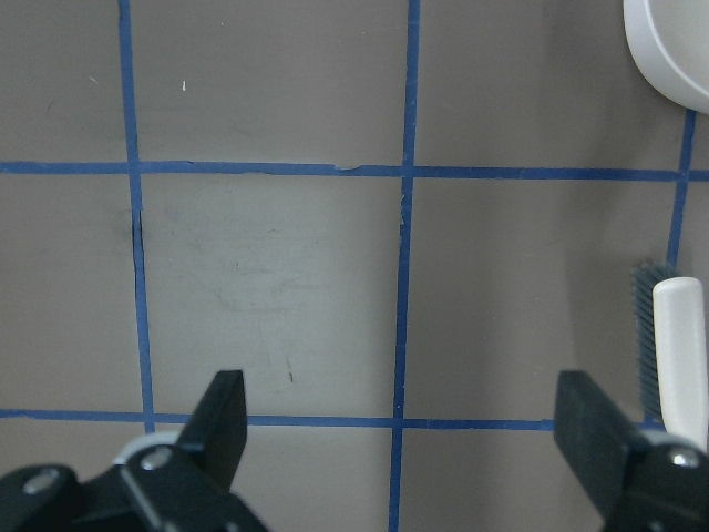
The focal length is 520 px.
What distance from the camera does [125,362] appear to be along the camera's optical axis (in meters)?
0.486

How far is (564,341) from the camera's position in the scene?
479 mm

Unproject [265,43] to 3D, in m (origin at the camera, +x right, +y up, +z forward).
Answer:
(-0.082, 0.183, 0.429)

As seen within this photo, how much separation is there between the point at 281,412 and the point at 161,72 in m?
0.322

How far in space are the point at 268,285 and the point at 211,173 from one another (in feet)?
0.362

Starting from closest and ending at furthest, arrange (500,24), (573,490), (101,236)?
(500,24), (101,236), (573,490)

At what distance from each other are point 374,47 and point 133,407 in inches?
15.61

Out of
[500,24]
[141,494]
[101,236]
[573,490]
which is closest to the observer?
[141,494]

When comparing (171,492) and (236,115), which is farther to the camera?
(236,115)

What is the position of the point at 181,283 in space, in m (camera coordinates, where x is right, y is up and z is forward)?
(-0.166, -0.017, 0.471)

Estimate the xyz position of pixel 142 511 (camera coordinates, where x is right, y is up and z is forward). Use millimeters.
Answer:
(-37, -41, 87)

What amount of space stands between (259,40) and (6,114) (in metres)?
0.228

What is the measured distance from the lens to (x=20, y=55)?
1.421 feet

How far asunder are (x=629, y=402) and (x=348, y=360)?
269 millimetres

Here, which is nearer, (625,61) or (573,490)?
(625,61)

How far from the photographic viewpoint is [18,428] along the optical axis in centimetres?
50.0

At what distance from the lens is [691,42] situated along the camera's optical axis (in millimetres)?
428

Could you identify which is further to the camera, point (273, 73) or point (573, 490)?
point (573, 490)

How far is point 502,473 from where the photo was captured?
1.655 feet

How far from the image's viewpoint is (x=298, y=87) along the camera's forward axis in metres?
0.436

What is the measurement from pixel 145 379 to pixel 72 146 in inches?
8.64

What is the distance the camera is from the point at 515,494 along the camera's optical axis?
50.9 centimetres

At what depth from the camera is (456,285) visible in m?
0.469
